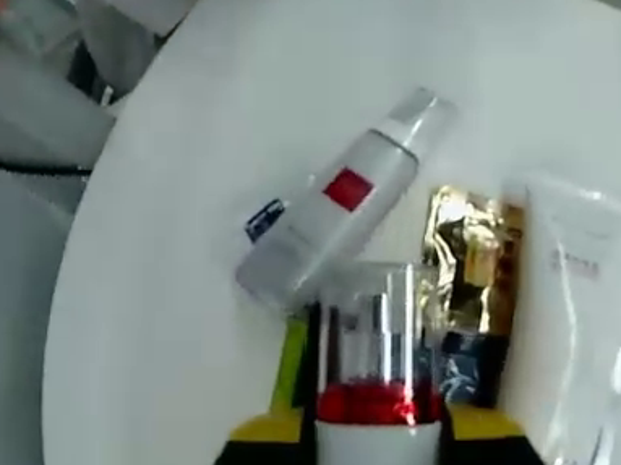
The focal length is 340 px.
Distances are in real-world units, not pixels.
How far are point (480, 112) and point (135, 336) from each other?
222 mm

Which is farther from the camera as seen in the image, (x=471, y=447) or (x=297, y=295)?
(x=297, y=295)

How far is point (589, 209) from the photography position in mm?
132

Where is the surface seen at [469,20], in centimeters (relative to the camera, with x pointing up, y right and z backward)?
(17.0, 11.3, -20.6)

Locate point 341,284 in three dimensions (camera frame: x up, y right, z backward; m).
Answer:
(-0.016, 0.009, -0.103)

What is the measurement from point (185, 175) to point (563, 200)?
20.3 centimetres

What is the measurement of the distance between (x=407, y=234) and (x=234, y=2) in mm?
281

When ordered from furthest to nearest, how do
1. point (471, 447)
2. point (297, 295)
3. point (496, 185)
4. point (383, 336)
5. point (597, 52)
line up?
point (597, 52), point (496, 185), point (297, 295), point (383, 336), point (471, 447)

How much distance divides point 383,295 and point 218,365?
3.38 inches

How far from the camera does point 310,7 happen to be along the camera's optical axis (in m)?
0.237

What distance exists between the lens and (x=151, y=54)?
55.0 centimetres

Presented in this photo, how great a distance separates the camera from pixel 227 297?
0.493 ft

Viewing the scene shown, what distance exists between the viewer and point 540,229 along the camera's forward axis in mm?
119

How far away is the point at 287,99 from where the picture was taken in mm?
193

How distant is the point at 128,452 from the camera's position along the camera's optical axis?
129 mm

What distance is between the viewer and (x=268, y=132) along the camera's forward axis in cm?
18.5

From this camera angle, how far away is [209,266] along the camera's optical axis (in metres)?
0.158

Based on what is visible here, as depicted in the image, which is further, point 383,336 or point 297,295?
point 297,295

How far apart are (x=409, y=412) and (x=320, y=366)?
1.22 inches

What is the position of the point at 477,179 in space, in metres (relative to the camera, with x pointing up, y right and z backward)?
(0.028, 0.081, -0.151)

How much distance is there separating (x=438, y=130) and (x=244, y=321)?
4.82 inches

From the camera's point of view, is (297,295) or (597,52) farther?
(597,52)

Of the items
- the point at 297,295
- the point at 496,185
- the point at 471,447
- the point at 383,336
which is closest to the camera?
the point at 471,447
